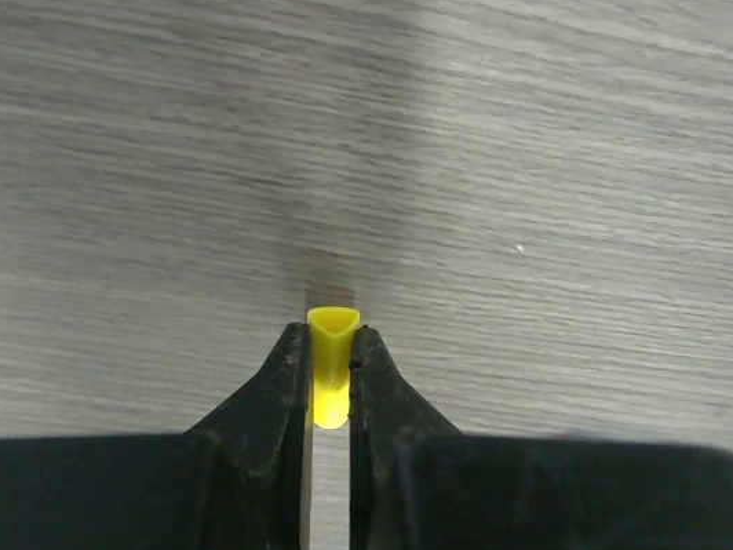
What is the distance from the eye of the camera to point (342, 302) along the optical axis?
0.157m

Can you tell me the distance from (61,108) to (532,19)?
98mm

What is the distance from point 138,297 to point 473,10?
0.348ft

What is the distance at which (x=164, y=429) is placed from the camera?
7.38 inches

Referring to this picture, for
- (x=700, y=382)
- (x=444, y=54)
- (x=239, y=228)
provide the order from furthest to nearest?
(x=700, y=382)
(x=239, y=228)
(x=444, y=54)

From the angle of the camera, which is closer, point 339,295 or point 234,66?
point 234,66

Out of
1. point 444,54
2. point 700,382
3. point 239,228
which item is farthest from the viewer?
point 700,382

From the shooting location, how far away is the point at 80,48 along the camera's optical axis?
0.115 m

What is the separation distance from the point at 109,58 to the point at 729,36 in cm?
12.3

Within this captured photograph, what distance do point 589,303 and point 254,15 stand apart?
0.358 ft

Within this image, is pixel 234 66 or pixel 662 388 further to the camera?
pixel 662 388

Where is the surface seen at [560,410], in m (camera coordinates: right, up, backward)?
(0.059, -0.041, -0.185)

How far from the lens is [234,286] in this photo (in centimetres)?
15.2

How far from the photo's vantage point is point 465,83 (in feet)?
0.399

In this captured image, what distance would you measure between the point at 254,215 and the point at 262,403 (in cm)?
6.1

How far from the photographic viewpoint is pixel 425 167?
13.3 centimetres

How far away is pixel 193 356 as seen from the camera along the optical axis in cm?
16.8

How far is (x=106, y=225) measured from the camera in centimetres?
14.0

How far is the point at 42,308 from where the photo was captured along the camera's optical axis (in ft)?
0.511

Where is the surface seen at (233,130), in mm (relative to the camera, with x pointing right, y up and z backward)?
(-29, 31, -126)

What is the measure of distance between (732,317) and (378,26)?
4.82 inches

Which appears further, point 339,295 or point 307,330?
point 339,295

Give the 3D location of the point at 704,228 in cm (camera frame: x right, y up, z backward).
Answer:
(8.1, 1.1, -14.5)
